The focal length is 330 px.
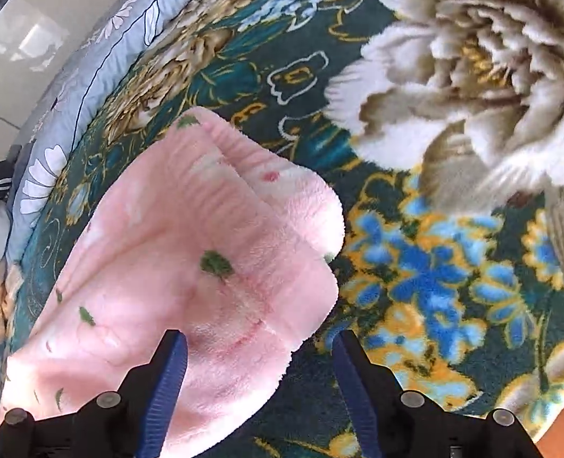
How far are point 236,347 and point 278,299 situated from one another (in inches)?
1.06

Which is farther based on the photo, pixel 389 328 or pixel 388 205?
pixel 388 205

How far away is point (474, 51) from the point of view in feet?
0.514

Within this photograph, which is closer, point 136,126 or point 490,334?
point 490,334

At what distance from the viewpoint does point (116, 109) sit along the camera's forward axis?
437mm

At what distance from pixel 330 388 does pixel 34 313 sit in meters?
0.450

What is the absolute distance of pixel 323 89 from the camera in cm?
20.8

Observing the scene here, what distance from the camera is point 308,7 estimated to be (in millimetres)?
261

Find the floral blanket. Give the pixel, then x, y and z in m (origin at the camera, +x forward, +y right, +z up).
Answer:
(445, 260), at (0.134, 0.074, -0.013)

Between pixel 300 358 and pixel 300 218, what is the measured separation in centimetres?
6.9

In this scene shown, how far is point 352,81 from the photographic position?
0.196 metres

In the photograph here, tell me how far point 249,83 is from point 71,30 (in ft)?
5.795

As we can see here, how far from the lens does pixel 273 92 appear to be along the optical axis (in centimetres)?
23.5

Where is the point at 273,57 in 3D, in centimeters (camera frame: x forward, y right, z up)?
(25.6, -0.5, 15.0)

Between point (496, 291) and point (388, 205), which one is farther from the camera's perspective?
point (388, 205)

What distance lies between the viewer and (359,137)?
17.9cm

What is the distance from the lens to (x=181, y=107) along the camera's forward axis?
303 millimetres

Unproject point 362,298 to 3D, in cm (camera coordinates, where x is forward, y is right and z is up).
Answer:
(14.7, 3.8, -3.2)

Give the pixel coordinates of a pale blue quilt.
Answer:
(99, 48)
